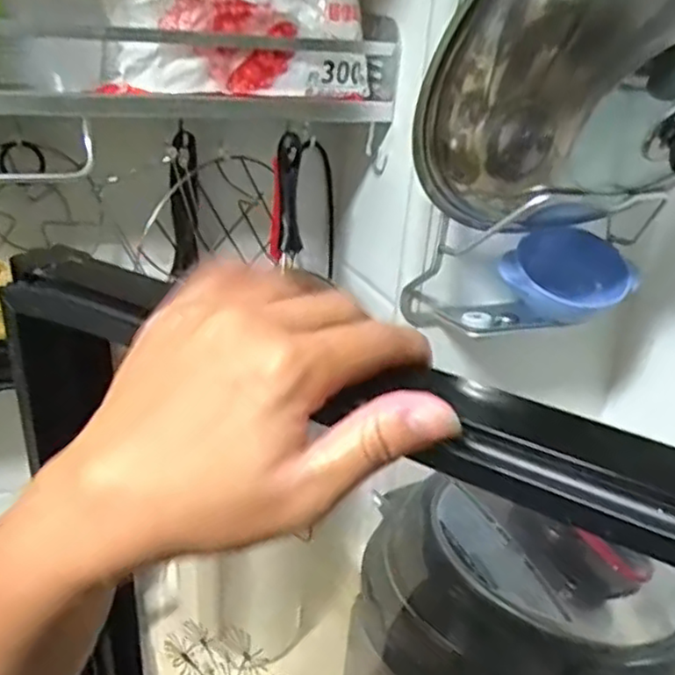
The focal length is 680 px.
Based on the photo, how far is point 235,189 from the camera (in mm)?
729

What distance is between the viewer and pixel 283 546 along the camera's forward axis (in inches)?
29.84

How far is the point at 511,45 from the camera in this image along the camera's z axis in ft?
1.710

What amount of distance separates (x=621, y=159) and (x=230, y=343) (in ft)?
2.087

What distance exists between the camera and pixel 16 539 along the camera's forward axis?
0.216 m

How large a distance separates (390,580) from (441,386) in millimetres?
201

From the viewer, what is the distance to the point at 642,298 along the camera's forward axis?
85.7 cm

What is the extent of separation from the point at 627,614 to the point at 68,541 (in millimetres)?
652

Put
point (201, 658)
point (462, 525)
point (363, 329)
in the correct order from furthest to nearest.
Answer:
1. point (462, 525)
2. point (201, 658)
3. point (363, 329)

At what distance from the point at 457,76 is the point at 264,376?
398 mm

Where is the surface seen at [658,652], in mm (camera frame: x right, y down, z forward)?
(244, 240, 509)

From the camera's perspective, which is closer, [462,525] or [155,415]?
[155,415]

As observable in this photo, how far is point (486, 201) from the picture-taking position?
67.0 centimetres

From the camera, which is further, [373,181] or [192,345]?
[373,181]

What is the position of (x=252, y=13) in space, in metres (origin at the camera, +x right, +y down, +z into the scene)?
(-0.079, -0.298, 0.655)

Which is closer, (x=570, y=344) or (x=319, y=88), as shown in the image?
(x=319, y=88)

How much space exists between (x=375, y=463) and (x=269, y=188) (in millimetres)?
580

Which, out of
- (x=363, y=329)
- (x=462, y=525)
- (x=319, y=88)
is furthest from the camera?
(x=319, y=88)

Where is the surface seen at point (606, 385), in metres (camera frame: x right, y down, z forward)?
(0.352, 0.065, 0.904)

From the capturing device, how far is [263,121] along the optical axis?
70.9cm

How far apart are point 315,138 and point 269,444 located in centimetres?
65.6

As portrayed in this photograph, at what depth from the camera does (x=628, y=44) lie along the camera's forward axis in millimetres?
541

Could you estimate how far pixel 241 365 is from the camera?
0.689ft
